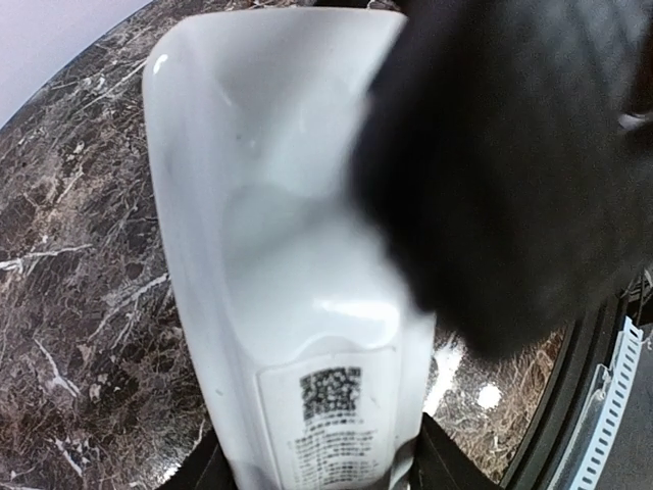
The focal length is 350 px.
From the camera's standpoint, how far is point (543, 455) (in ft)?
0.771

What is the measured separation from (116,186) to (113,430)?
22.4cm

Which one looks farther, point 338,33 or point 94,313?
point 94,313

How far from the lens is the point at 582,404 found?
253 millimetres

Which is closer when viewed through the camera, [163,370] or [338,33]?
[338,33]

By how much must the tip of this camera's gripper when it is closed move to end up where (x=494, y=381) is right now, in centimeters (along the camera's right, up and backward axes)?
(15.0, -6.2, -16.8)

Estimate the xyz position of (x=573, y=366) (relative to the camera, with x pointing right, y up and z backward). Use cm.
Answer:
(25.2, -11.8, -26.6)

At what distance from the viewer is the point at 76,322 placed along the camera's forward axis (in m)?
0.253

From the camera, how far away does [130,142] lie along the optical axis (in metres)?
0.321

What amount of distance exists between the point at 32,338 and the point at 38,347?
1.2 centimetres

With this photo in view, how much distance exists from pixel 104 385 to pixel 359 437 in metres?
0.264

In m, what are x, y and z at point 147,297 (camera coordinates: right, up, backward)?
(-0.142, -0.043, -0.267)

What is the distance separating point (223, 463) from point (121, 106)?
398 mm

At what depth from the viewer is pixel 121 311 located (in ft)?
0.856

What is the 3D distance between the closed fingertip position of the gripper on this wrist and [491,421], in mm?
233

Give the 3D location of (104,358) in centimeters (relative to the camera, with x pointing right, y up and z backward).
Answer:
(-17.8, -9.4, -24.5)

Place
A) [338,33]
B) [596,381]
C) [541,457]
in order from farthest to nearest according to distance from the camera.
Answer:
[596,381], [541,457], [338,33]

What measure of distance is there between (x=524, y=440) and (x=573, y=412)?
66mm

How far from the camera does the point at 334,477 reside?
6.7 cm

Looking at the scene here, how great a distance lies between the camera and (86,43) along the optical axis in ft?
1.272

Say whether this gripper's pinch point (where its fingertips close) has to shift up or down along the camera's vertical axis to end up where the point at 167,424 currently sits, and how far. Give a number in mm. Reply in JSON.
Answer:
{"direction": "down", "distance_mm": 84}

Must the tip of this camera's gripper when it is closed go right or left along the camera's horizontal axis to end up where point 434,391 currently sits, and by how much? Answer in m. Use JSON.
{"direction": "right", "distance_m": 0.091}

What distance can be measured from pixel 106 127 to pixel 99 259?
6.28 inches

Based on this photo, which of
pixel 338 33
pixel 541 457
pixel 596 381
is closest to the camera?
pixel 338 33

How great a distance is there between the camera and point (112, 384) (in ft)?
0.782

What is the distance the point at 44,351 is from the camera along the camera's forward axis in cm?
23.9
